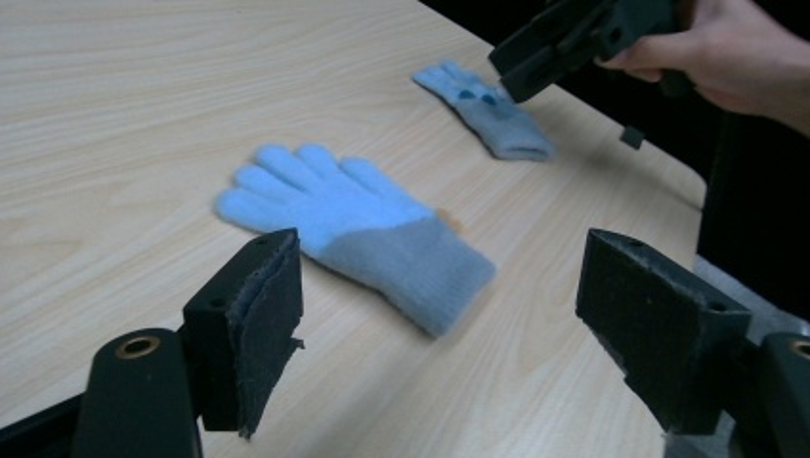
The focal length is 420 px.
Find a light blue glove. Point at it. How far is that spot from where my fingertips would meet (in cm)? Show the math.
Where the fingertips would meet: pixel (442, 252), depth ≈ 11.2 cm
Light blue glove: pixel (373, 233), depth ≈ 19.6 cm
Ahead = object depth - fingertip depth = 19.6 - 11.2 = 8.4 cm
Right of the fingertips ≈ -2.5 cm
Down from the fingertips ≈ -0.4 cm
Distance = √(ahead² + right² + down²) = √(8.4² + (-2.5)² + (-0.4)²) = 8.8 cm
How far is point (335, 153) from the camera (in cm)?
25.0
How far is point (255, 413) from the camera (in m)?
0.07
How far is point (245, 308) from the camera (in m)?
0.07
